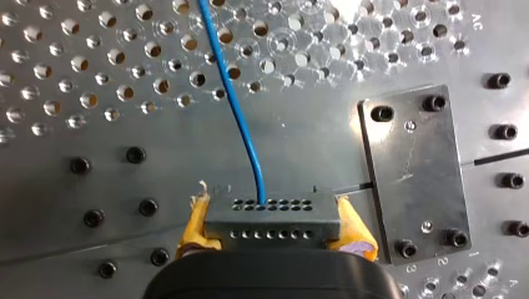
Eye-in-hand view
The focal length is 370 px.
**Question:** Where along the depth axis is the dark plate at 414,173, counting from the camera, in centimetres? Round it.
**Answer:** 22

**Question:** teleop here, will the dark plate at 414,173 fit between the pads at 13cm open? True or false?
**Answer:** true

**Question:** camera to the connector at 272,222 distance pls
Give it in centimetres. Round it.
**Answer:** 11

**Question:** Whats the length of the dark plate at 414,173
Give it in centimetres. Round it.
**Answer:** 10

